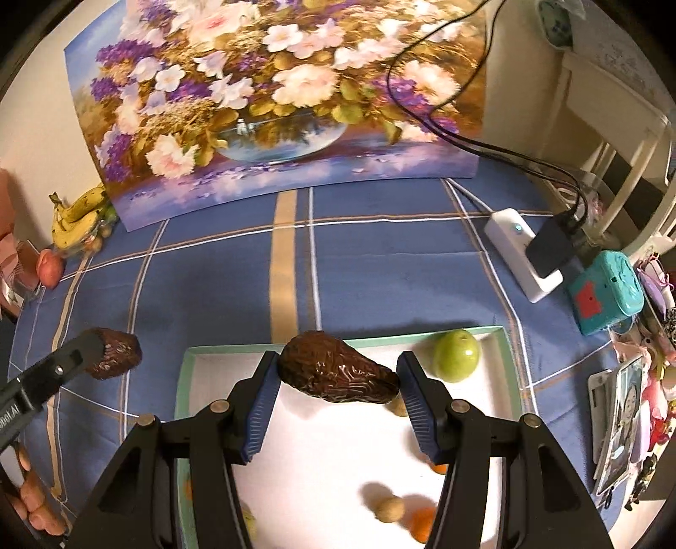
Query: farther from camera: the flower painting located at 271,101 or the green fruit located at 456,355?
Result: the flower painting
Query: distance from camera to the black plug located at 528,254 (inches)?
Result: 8.9 inches
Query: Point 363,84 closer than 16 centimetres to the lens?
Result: no
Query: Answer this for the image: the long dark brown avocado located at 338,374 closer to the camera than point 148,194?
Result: yes
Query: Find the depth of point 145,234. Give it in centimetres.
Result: 32.8 centimetres
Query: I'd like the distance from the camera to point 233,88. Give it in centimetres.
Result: 22.0 centimetres
